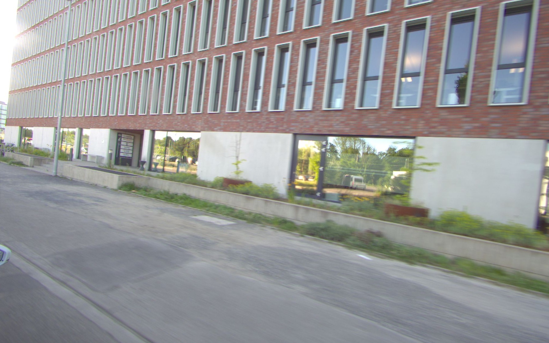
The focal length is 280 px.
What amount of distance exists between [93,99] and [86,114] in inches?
60.0

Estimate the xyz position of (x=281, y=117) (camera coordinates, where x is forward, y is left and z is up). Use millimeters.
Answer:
(12554, -247, 2643)

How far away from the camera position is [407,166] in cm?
982

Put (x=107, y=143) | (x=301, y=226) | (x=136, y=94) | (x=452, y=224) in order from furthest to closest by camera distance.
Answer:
(x=107, y=143) > (x=136, y=94) > (x=301, y=226) > (x=452, y=224)

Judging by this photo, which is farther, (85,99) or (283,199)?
(85,99)

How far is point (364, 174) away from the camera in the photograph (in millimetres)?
10573

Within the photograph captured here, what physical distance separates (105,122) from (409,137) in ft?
70.7

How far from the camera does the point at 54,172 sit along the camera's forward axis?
47.1 ft

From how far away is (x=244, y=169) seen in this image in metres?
13.6

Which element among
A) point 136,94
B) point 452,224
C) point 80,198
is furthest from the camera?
point 136,94

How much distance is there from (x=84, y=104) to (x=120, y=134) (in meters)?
5.29

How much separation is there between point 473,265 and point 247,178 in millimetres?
9521

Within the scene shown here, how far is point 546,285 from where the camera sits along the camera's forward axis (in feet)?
17.2

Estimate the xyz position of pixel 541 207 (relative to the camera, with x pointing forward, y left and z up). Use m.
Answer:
(7.82, -7.37, -0.75)

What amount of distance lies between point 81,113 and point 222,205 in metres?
21.4

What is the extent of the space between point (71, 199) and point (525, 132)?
13.5 m

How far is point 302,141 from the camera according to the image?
39.8ft

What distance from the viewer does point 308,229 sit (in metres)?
7.30

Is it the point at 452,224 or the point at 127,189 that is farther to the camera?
the point at 127,189

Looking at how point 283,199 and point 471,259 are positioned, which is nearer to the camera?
point 471,259

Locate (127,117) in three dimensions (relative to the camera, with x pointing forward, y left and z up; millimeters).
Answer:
(19897, 10473, 4192)

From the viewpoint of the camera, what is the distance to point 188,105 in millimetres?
16182

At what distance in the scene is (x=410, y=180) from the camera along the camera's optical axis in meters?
7.91
